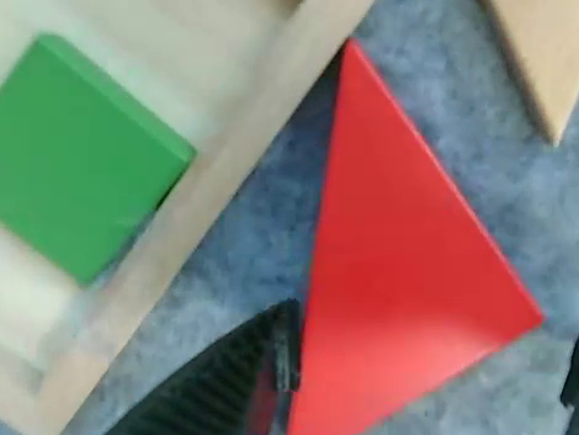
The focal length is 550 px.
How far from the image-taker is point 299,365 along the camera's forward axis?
117 mm

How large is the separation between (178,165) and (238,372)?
4.0 cm

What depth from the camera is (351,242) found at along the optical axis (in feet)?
0.359

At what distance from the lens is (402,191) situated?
0.346 feet

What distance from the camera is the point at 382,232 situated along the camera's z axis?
0.108 meters

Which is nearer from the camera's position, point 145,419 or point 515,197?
point 145,419

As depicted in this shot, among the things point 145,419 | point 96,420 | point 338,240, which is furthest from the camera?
point 96,420

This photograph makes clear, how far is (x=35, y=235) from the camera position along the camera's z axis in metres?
0.117

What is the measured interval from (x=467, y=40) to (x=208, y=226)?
6.3 cm

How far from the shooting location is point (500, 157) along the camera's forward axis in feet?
0.360

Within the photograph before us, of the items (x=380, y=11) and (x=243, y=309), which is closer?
(x=380, y=11)

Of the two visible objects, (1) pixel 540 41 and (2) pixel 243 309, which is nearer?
(1) pixel 540 41

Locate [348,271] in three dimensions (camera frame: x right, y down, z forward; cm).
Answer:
(1.2, 1.1, 11.1)

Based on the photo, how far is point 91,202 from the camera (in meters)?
0.112

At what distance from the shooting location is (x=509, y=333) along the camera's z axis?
0.110m

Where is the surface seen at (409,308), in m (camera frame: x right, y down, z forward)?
(0.024, 0.019, 0.111)

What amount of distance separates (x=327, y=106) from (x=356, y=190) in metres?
0.019

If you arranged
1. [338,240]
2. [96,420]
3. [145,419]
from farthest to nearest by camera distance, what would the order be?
[96,420], [338,240], [145,419]

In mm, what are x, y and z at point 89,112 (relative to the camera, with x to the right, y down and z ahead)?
(-37, -20, 108)

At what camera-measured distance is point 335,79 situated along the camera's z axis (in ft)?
0.364

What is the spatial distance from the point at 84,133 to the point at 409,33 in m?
0.065

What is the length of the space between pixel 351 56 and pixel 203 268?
0.057 metres
